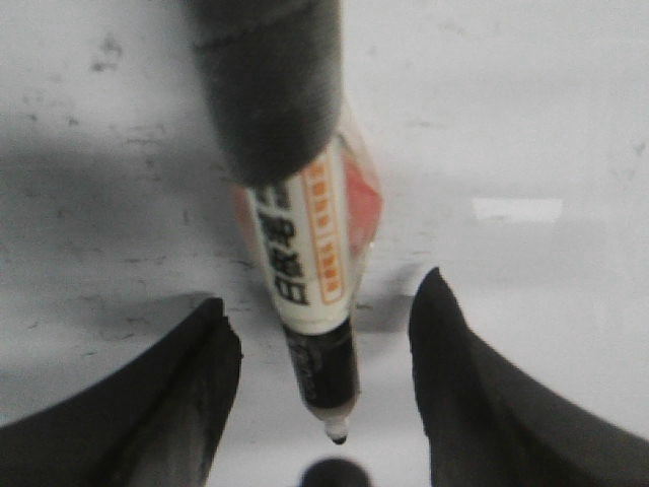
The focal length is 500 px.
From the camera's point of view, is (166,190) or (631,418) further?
(631,418)

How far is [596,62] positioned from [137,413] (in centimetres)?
9.5

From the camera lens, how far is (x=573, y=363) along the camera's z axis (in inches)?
5.91

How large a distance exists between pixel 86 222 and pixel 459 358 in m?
0.085

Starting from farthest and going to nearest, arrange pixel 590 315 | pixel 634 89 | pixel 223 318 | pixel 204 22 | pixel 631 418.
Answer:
pixel 631 418, pixel 590 315, pixel 223 318, pixel 634 89, pixel 204 22

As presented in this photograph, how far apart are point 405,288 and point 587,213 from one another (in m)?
0.046

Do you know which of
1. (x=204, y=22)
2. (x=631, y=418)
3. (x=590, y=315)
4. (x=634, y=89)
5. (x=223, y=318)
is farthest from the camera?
(x=631, y=418)

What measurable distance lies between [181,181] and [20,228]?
1.61 inches

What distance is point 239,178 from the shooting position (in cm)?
8.1

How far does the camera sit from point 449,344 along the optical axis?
98 millimetres

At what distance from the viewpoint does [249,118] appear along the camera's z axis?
73mm

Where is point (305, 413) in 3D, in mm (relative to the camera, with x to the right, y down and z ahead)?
(-7, 65, 168)

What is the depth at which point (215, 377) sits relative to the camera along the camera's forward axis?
0.108 metres

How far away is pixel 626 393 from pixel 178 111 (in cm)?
16.1

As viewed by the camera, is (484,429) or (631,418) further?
(631,418)

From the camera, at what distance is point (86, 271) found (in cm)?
12.3

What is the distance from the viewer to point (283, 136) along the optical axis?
74 mm

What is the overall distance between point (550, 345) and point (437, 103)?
0.289 ft

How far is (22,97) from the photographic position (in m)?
0.093

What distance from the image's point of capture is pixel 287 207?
3.09 inches

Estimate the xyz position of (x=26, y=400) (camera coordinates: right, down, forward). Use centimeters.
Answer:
(-9.7, 5.8, 16.2)

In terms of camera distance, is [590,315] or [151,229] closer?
[151,229]

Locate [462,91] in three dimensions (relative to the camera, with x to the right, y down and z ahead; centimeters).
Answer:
(2.6, -2.4, 9.3)
